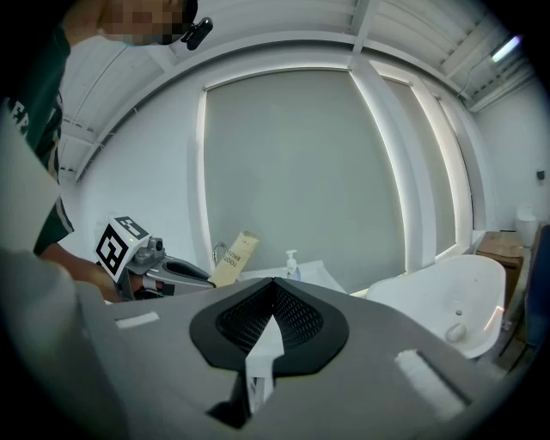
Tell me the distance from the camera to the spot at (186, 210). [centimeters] 75.5 cm
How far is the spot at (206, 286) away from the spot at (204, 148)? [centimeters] 112.1 cm
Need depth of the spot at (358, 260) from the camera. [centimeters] 83.4 cm
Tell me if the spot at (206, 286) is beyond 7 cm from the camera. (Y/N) Y
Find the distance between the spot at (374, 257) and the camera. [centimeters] 82.4 cm
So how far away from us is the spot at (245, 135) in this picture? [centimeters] 90.4 cm
